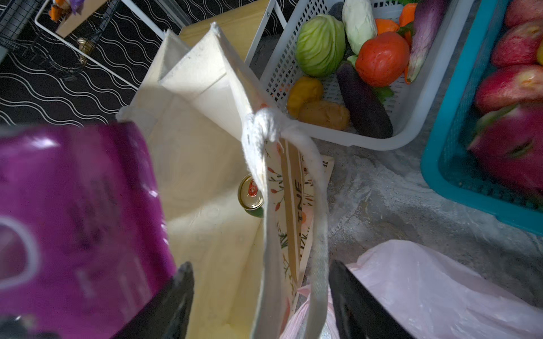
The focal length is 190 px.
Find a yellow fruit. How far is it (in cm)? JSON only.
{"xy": [308, 89], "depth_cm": 36.1}
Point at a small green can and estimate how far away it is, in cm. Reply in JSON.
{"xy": [249, 194], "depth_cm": 28.6}
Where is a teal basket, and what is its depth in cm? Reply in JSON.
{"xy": [453, 174], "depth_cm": 25.5}
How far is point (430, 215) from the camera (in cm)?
26.1
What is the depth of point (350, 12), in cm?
34.8
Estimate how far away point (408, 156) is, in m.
0.294
